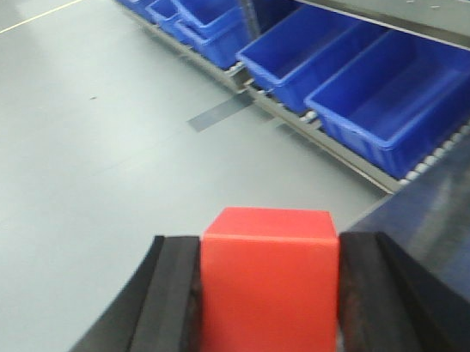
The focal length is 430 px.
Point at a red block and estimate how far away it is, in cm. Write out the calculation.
Location: (270, 260)
Endpoints: (202, 287), (336, 288)
Size in the image = sqrt((336 - 202)**2 + (288 - 287)**2) = 134 px
True size ~ 3.2 cm
Distance from the camera = focal length * true size / size in the image = 430 * 3.2 / 134 = 10.3 cm
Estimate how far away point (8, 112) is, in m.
2.642
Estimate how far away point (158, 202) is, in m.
1.445
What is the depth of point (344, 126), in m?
1.258
